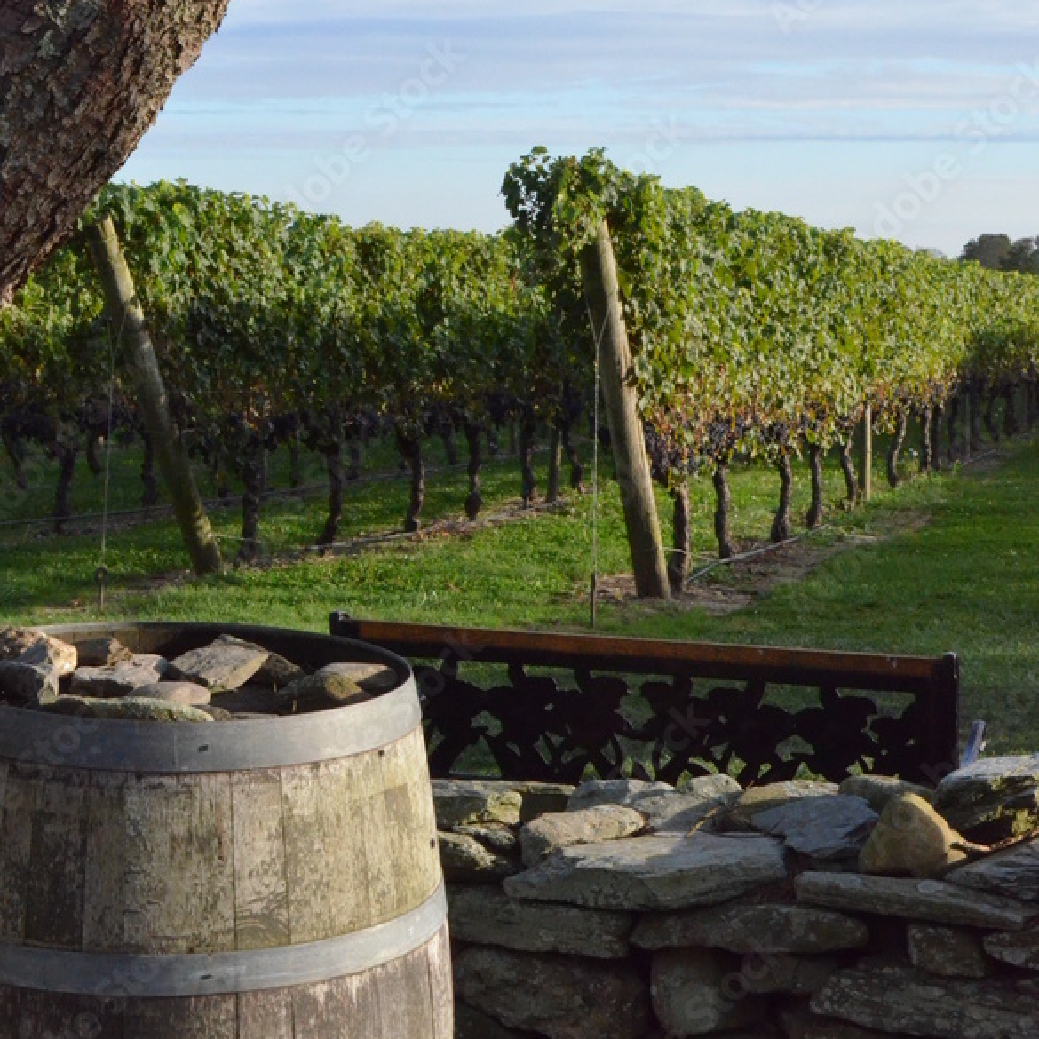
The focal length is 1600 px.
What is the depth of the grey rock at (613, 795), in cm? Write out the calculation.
Edges: (574, 789), (674, 798)
Real size ≈ 25.8 cm
Size in the image = √((674 - 574)² + (798 - 789)²) = 100 px
Distance = focal length × real size / size in the image = 1600 × 25.8 / 100 = 412.8 cm
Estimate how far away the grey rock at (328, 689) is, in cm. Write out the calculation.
Edges: (280, 706), (367, 692)
Real size ≈ 15.6 cm
Size in the image = √((367 - 280)² + (706 - 692)²) = 88 px
Distance = focal length × real size / size in the image = 1600 × 15.6 / 88 = 283.6 cm
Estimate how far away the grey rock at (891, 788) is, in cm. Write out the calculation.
Edges: (839, 790), (931, 801)
Real size ≈ 22.6 cm
Size in the image = √((931 - 839)² + (801 - 790)²) = 93 px
Distance = focal length × real size / size in the image = 1600 × 22.6 / 93 = 388.8 cm
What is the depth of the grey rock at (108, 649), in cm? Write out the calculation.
Edges: (77, 655), (134, 651)
Real size ≈ 11.3 cm
Size in the image = √((134 - 77)² + (655 - 651)²) = 57 px
Distance = focal length × real size / size in the image = 1600 × 11.3 / 57 = 317.2 cm
